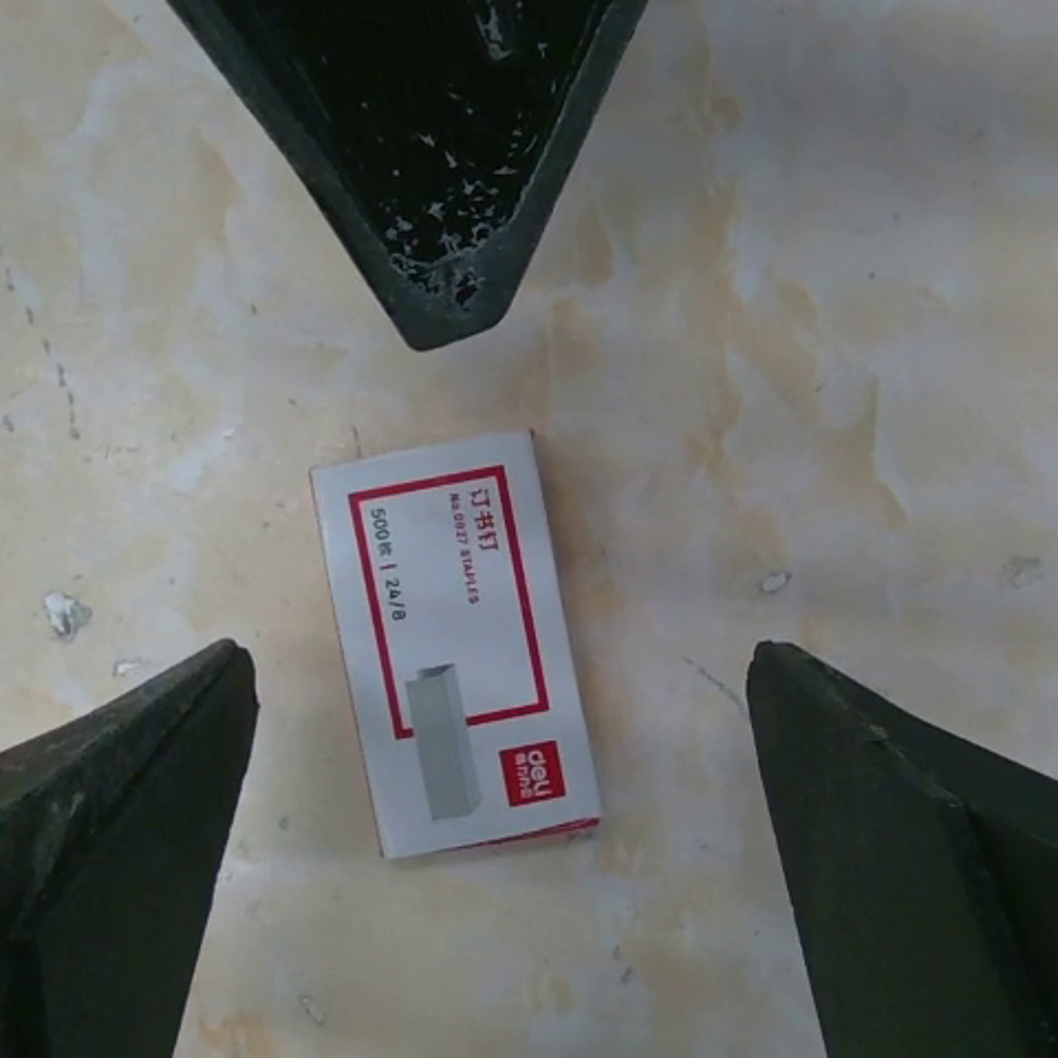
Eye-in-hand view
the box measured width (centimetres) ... 3.8
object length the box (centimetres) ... 6.8
